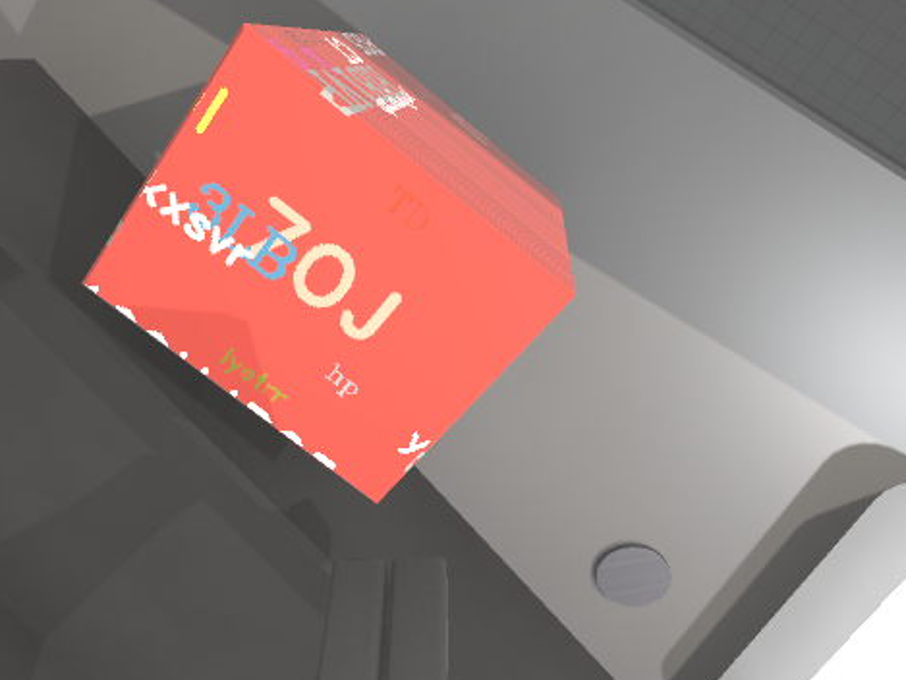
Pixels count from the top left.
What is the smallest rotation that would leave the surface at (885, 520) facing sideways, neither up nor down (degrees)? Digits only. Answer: 0
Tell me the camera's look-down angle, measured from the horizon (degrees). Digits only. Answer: 66
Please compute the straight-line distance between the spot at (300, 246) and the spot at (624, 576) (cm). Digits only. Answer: 15.7
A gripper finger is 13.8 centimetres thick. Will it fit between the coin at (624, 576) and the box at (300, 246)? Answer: no
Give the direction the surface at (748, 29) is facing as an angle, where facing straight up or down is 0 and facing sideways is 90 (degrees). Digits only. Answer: 0
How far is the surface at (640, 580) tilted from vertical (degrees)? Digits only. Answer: 90
